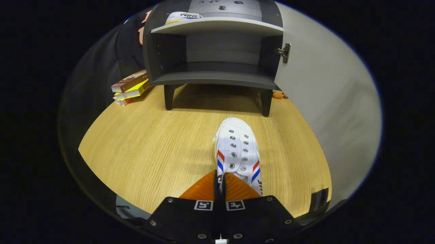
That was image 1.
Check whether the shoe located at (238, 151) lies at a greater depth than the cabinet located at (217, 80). No.
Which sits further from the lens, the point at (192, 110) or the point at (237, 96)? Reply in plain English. The point at (237, 96) is farther.
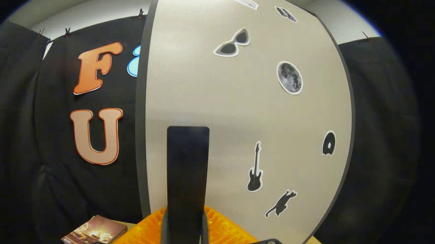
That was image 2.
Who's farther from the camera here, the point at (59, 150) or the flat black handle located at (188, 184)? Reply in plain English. The point at (59, 150) is the farther one.
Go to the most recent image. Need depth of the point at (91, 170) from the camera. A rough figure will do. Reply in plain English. About 59 cm.
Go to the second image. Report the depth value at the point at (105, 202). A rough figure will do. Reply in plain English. 60 cm or so.
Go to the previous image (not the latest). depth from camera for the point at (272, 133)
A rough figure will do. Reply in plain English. I'd estimate 28 cm.
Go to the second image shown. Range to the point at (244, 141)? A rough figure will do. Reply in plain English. I'd say 17 cm.
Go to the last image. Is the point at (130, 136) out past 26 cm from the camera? Yes.
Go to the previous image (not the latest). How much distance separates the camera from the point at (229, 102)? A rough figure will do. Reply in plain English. Estimated at 37 cm.
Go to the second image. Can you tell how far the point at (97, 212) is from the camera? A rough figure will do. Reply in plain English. Approximately 58 cm.
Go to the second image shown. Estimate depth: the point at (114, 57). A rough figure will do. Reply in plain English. I'd estimate 63 cm.
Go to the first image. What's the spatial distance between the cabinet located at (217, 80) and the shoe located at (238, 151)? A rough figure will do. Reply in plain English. Around 19 cm, point to point.
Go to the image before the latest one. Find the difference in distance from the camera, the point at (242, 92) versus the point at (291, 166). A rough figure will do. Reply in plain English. 22 cm behind.
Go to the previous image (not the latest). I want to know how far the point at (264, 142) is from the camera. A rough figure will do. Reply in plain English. I'd say 26 cm.
